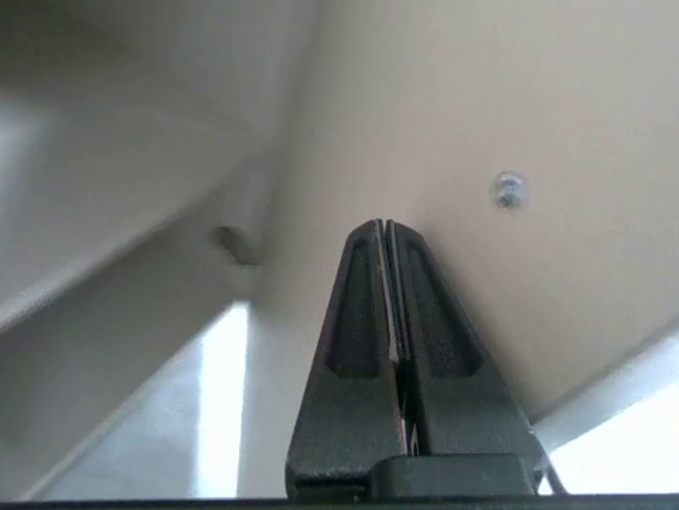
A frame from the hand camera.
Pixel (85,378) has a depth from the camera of 570 millimetres.
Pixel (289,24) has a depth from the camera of 429 millimetres.
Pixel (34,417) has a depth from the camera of 531 millimetres.
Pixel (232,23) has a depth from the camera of 459 millimetres.
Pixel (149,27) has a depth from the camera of 515 millimetres.
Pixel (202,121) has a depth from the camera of 519 millimetres.
